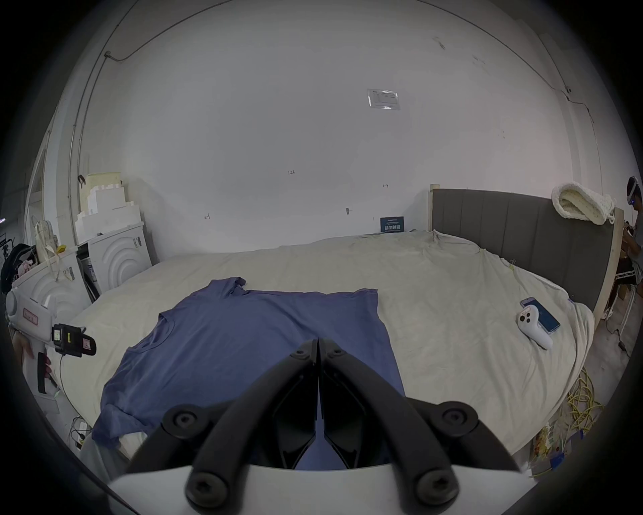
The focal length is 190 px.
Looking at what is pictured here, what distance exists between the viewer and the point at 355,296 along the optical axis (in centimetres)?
52.4

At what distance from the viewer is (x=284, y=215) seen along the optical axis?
3.949 ft

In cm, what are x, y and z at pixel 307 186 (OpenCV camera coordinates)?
(-9.0, -45.2, 115.2)

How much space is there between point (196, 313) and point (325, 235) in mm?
930

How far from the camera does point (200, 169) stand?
1.069m

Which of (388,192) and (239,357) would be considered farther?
(388,192)

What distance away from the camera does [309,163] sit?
1106 millimetres

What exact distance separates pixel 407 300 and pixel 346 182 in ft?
2.953

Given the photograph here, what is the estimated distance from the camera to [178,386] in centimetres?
24.3

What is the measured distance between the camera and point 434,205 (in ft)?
3.505

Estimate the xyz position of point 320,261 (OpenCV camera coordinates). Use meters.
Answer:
(-0.005, 0.016, 0.838)

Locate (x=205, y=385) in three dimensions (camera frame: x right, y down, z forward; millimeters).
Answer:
(-218, 239, 260)

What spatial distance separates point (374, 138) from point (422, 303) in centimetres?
108.8

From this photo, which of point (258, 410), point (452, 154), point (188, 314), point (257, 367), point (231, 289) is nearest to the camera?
point (258, 410)

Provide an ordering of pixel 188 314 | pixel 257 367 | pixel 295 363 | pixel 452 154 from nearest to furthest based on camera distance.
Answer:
1. pixel 295 363
2. pixel 257 367
3. pixel 188 314
4. pixel 452 154

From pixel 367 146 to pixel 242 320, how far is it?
3.913ft

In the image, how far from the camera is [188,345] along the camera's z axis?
349mm

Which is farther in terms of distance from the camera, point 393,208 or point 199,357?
point 393,208

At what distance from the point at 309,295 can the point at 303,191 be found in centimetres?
80.9

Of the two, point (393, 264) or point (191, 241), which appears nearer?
point (393, 264)

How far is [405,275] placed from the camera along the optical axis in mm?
613

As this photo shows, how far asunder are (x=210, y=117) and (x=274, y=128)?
20.30 inches

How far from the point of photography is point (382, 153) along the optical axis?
3.592ft
